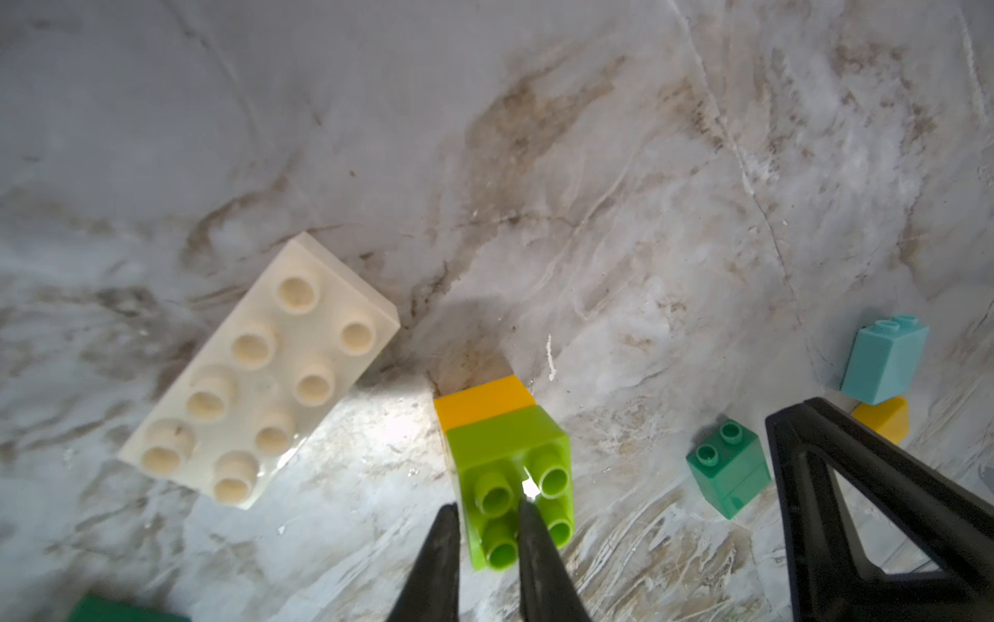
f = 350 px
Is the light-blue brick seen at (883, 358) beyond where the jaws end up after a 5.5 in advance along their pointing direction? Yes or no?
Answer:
no
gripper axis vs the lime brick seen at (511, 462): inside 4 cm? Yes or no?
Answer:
yes
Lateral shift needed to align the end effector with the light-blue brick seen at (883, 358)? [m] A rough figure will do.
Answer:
Probably 0.21 m to the right.
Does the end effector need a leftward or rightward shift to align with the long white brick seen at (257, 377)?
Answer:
I'd say left.
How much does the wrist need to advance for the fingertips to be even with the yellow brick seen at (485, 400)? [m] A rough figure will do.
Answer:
I'd say 0.03 m.
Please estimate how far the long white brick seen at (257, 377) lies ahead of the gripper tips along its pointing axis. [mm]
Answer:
It's 7 mm.
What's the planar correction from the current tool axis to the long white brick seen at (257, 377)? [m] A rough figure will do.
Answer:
The gripper should go 0.06 m to the left and 0.04 m up.
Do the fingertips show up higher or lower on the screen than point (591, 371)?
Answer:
In the shot, the fingertips appear lower than point (591, 371).
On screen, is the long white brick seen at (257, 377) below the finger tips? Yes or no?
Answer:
No.
